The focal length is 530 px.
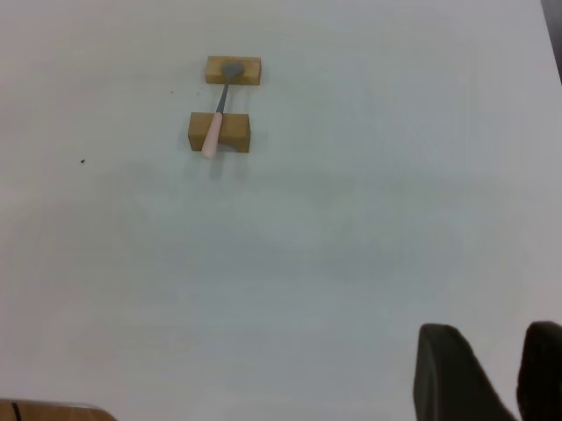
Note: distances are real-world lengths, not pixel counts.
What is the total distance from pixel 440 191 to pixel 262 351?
239mm

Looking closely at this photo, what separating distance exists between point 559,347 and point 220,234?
417 millimetres

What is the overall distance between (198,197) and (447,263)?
0.812 feet

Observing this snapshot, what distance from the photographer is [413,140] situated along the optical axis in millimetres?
568

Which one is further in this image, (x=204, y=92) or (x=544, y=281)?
(x=204, y=92)

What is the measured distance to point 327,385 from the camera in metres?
0.450

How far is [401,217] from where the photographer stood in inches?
20.67

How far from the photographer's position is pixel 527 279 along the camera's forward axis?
0.497 m

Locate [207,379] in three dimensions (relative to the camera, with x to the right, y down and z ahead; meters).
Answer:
(-0.057, 0.138, 0.450)

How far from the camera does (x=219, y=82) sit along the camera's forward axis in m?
0.597

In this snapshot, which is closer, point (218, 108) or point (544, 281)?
point (544, 281)

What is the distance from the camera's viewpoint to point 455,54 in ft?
2.053

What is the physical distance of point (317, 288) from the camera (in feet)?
1.606

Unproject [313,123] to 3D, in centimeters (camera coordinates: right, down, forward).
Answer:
(4.0, -10.0, 57.7)

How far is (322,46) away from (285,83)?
71 mm

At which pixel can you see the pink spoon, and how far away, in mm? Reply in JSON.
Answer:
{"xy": [216, 123], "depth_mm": 541}

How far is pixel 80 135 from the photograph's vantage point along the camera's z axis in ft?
1.852
